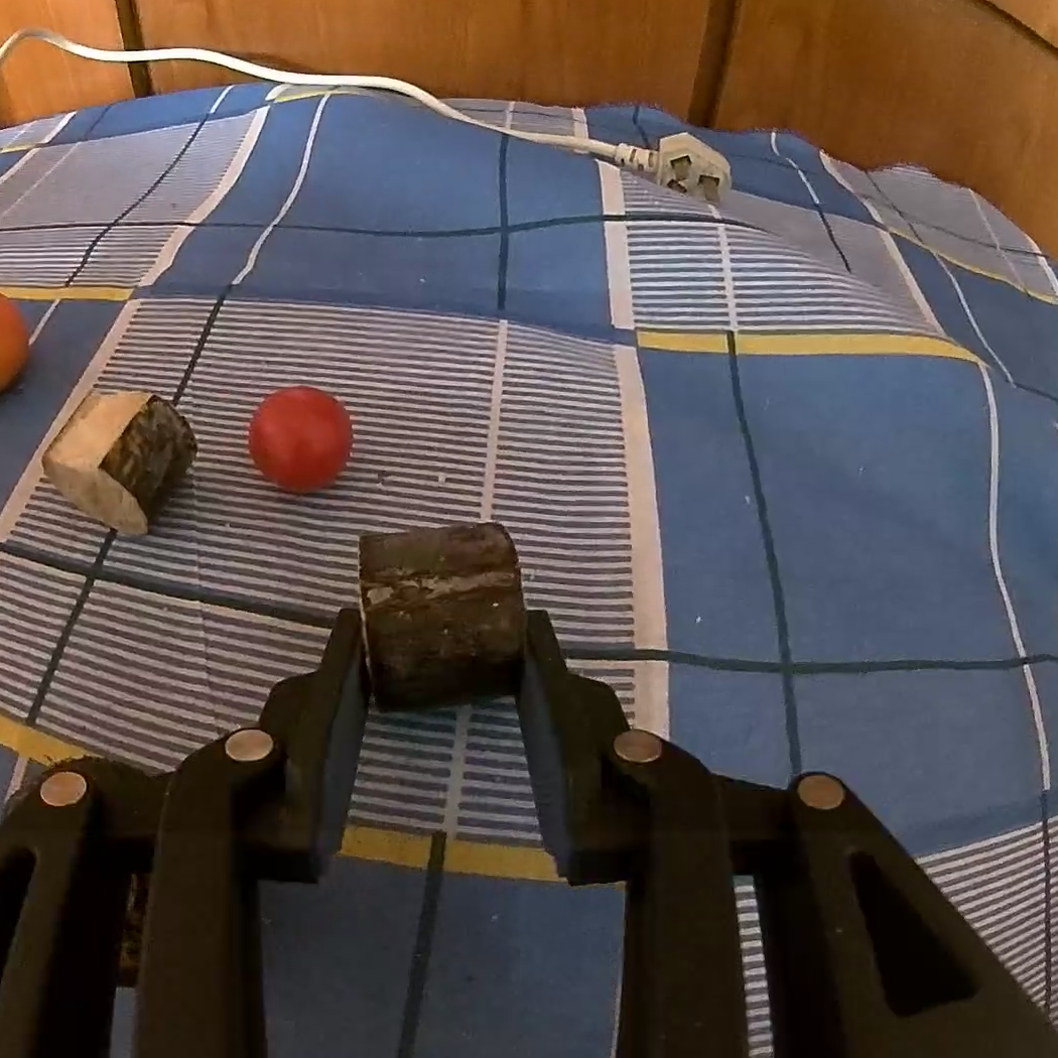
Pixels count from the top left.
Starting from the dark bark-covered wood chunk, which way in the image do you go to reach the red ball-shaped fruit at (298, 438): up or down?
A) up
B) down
A) up
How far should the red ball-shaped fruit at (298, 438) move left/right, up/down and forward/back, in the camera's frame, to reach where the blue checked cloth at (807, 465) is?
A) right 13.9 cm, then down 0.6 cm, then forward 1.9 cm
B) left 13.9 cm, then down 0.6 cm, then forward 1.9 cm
A) right 13.9 cm, then down 0.6 cm, then forward 1.9 cm
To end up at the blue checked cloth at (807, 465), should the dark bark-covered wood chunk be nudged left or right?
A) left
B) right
B) right
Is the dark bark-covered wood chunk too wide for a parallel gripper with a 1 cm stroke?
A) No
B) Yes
B) Yes
